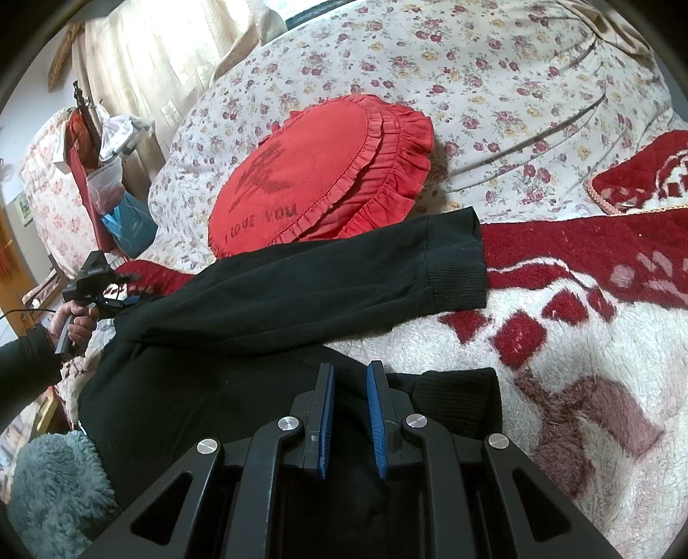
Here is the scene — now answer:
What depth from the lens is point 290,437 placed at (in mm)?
74

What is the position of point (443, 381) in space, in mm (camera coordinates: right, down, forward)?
(41, 32, 103)

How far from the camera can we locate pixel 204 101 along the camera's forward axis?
53.8cm

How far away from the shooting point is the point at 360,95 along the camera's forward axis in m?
0.334

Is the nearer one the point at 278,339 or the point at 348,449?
the point at 348,449

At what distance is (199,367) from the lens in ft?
0.539

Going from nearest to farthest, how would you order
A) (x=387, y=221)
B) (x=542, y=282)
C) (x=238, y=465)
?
(x=238, y=465) → (x=542, y=282) → (x=387, y=221)

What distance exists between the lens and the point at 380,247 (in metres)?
0.183

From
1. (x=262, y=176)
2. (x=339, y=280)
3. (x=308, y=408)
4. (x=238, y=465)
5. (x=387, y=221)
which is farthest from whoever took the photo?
(x=262, y=176)

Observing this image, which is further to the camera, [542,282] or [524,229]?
[524,229]

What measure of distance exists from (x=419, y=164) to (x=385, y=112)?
0.359 feet

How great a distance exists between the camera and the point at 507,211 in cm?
31.9

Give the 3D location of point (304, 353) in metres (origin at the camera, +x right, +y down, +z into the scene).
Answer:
(-0.024, 0.028, 0.150)

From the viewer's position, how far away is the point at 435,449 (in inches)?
2.56

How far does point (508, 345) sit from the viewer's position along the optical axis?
107 millimetres

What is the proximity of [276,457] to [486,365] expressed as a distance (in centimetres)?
9.4

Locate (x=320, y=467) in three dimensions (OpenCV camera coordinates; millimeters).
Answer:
(-7, 47, 66)

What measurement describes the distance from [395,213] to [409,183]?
4.5 centimetres

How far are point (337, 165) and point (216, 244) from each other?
0.769 ft

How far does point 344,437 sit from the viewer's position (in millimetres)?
104

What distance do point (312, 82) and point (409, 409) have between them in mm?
616

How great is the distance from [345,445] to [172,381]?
0.444 ft

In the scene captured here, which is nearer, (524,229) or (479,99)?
(524,229)
